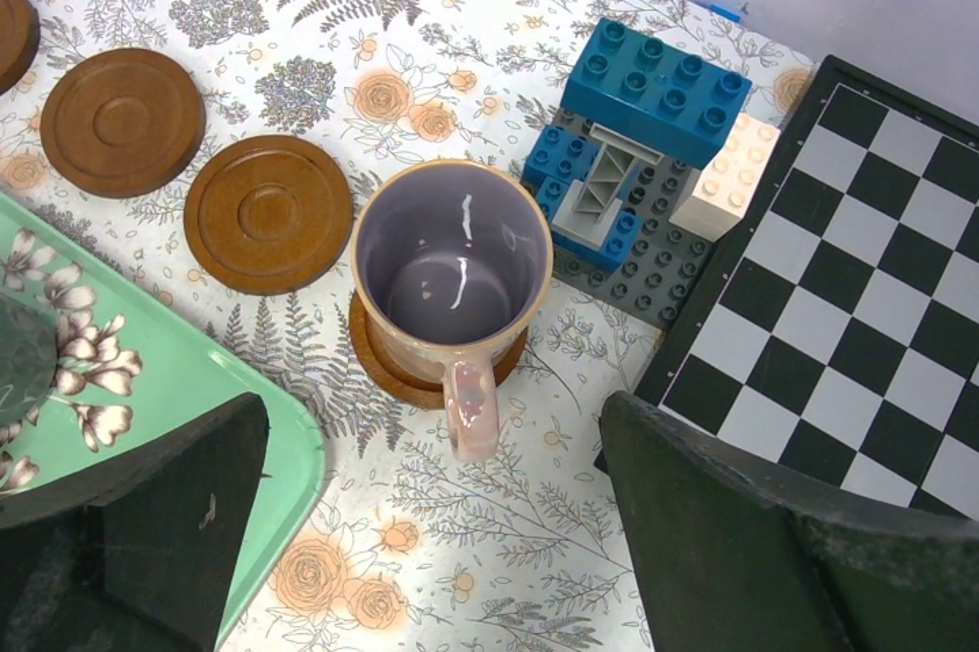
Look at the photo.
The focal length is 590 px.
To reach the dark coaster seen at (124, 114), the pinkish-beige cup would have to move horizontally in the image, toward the left.
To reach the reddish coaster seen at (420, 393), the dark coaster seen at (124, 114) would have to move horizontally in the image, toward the right.
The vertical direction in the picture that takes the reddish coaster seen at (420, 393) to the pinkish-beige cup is up.
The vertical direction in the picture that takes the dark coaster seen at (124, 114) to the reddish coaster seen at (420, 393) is down.
